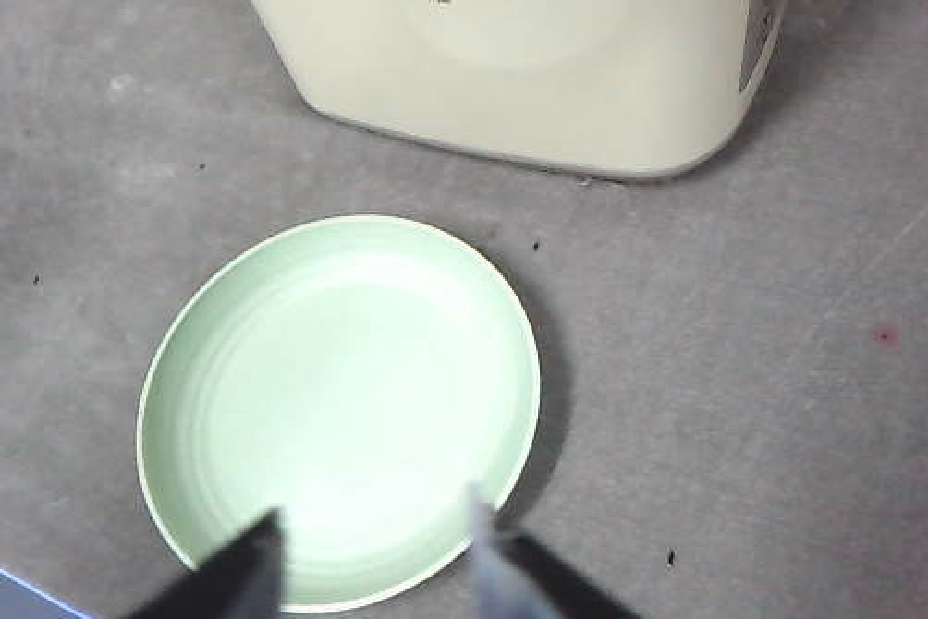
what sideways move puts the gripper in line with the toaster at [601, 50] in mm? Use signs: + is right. 86
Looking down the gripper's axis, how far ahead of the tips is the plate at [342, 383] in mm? 263
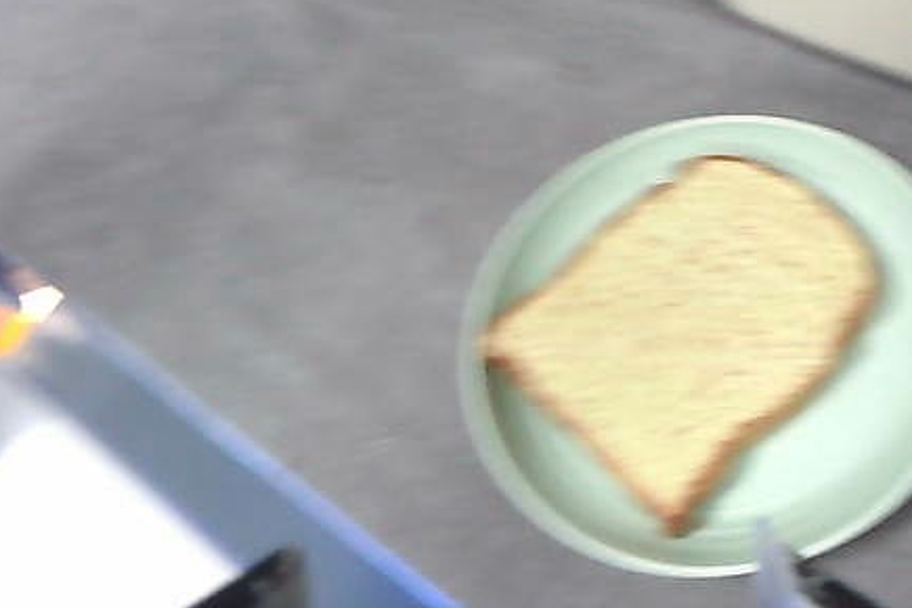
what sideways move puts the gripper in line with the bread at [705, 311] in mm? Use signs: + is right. 67
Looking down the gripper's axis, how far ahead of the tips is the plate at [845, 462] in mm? 202
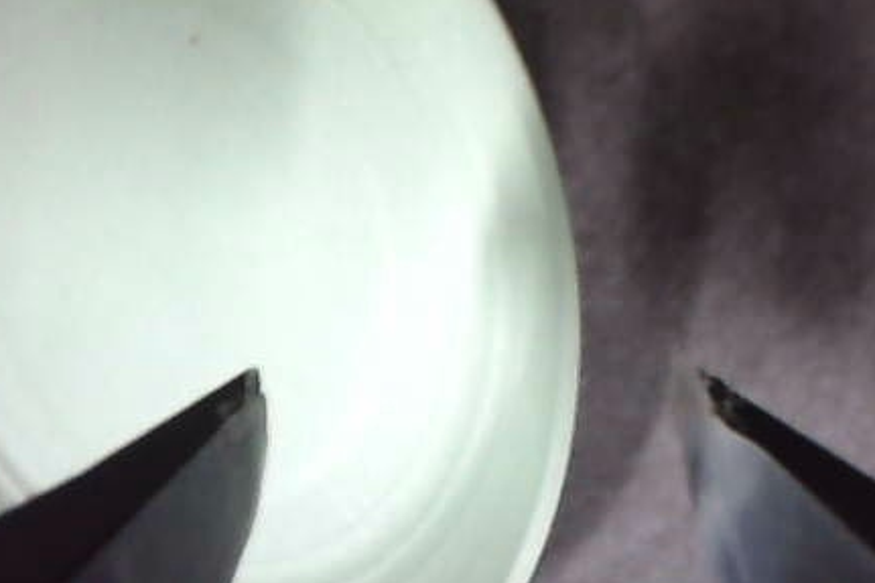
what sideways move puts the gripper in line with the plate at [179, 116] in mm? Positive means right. -58
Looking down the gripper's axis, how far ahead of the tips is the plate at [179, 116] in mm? 58
